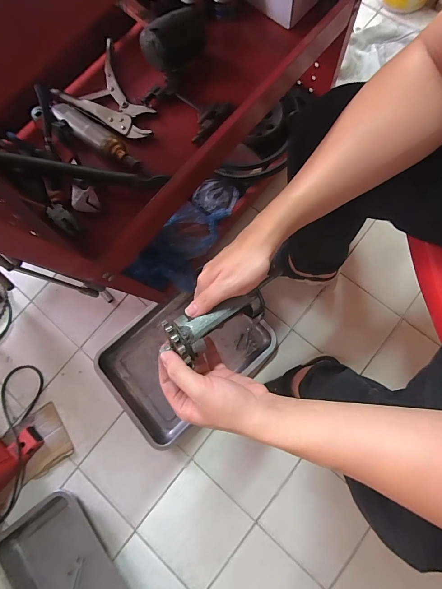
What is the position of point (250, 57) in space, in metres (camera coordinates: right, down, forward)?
(0.056, -0.439, 0.522)

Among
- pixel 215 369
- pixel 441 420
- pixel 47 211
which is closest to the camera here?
pixel 441 420

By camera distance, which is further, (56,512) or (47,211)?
(56,512)

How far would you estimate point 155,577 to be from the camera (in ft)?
2.421

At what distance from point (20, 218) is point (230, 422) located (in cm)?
37.6

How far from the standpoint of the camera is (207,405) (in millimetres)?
291

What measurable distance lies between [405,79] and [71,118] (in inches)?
18.87

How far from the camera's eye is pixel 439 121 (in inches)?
9.89

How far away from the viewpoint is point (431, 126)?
0.833 ft

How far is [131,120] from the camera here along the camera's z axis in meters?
0.506

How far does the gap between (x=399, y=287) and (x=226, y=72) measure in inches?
24.80

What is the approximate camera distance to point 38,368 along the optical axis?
0.830 m

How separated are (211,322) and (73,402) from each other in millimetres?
649

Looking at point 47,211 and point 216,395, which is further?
point 47,211

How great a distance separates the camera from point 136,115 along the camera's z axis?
0.505 m

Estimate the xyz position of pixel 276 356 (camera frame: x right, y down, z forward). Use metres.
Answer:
(0.142, 0.151, 0.778)

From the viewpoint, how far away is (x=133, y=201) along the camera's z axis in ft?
1.626

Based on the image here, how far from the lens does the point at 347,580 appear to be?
702 millimetres

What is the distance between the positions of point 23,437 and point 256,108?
881mm

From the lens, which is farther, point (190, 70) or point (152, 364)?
point (152, 364)

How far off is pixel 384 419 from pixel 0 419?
34.96 inches

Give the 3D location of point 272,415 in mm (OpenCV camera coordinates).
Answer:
(48, 110, 292)

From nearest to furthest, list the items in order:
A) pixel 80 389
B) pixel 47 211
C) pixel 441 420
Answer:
pixel 441 420
pixel 47 211
pixel 80 389
